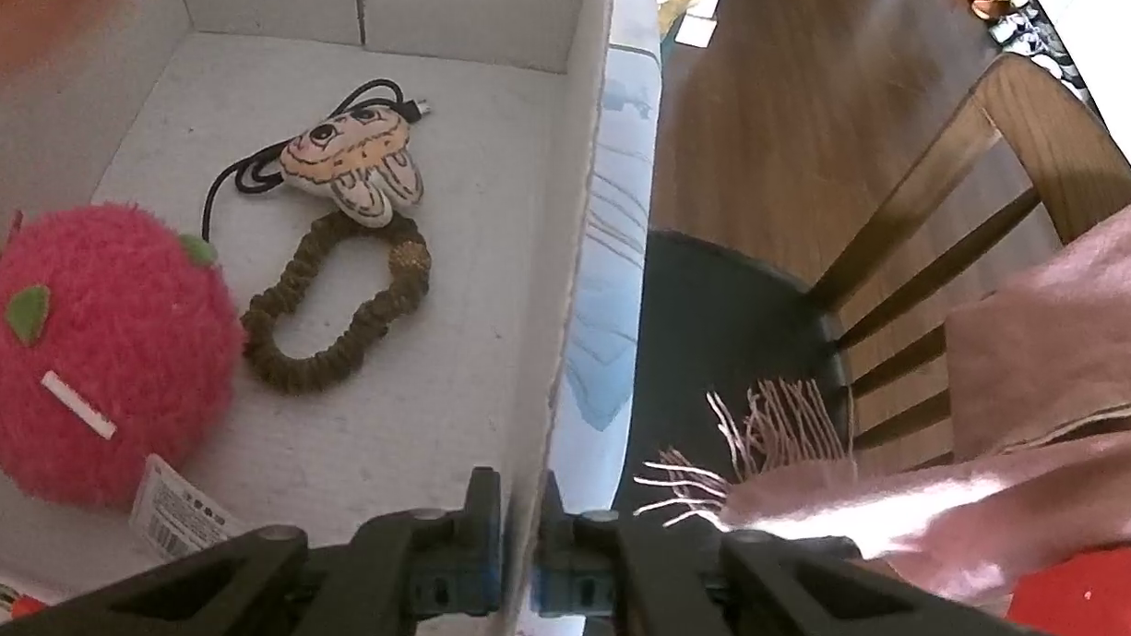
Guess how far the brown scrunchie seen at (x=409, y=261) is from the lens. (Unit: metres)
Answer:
approximately 0.253 m
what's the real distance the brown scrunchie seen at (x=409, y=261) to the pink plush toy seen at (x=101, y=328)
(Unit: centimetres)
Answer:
approximately 11.7 cm
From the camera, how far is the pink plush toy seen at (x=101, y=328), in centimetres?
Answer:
approximately 16.7 cm
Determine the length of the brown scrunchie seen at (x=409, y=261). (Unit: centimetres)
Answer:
approximately 8.3 cm
